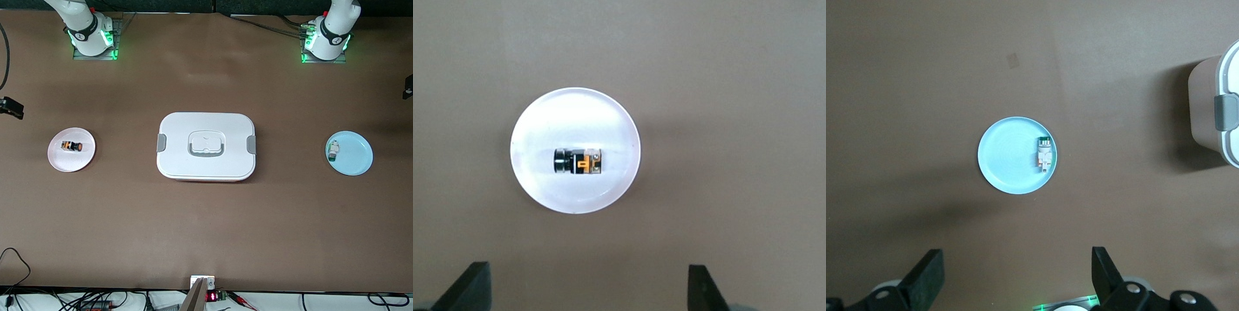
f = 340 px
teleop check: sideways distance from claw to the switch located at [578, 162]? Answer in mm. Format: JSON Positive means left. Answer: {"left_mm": 37}
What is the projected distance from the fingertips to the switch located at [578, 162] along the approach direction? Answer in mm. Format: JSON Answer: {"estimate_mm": 310}
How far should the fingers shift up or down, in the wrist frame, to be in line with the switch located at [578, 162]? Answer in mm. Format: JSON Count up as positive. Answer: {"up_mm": 8}
